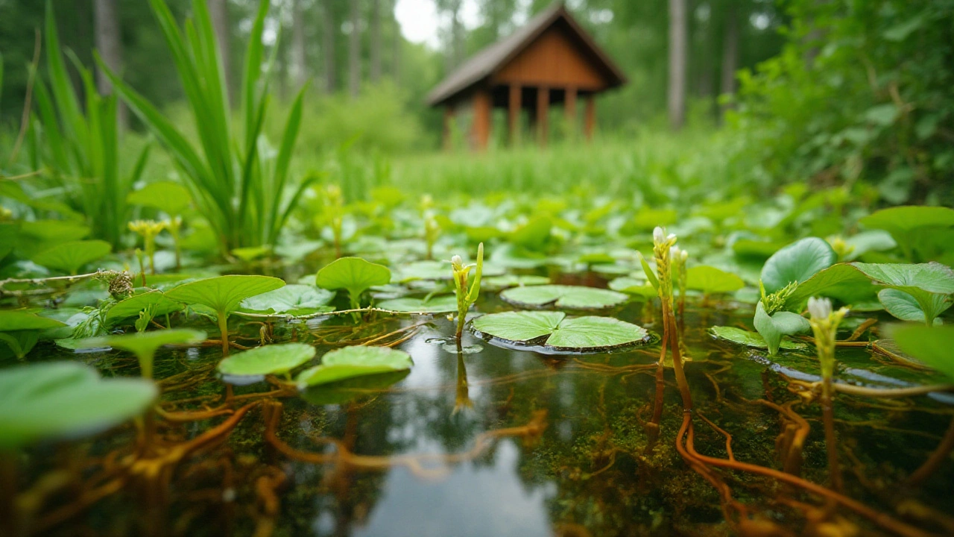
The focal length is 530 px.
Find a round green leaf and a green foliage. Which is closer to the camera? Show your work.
Round green leaf: pixel (564, 296), depth ≈ 47.4 cm
Green foliage: pixel (354, 365), depth ≈ 27.9 cm
Depths: 27.9 < 47.4
Answer: green foliage
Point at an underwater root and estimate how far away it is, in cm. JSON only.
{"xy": [398, 459], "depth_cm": 24.3}
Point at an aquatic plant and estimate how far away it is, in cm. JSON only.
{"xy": [827, 362], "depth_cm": 24.4}
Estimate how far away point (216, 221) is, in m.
0.625
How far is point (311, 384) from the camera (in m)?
0.296
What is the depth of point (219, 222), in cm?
62.1
